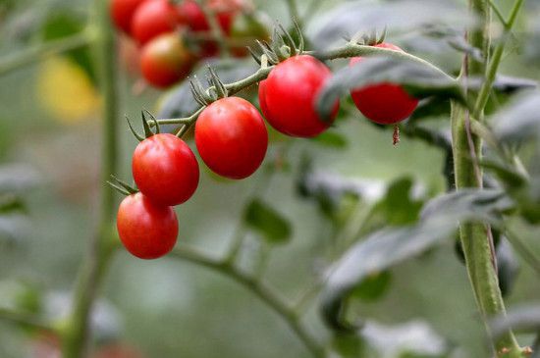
the camera and the tomato plant branch at pixel x=322, y=55 less than 9 inches apart? Reply YES or NO.
NO
So how far away from us is the cluster of cherry tomato at pixel x=235, y=141 in this picture in inches?
Roughly 21.0 inches.
Checking: how far is the red cherry tomato at pixel x=295, y=96 from my camera right now in inches?
Somewhere near 20.2 inches.
More than 40 inches between the camera and the cherry tomato at pixel x=232, y=137? Reply YES or NO.
NO
I'd like the distance from the camera to the out-of-focus leaf at pixel x=406, y=242. Report lengths in inches.
Its depth is about 18.5 inches.
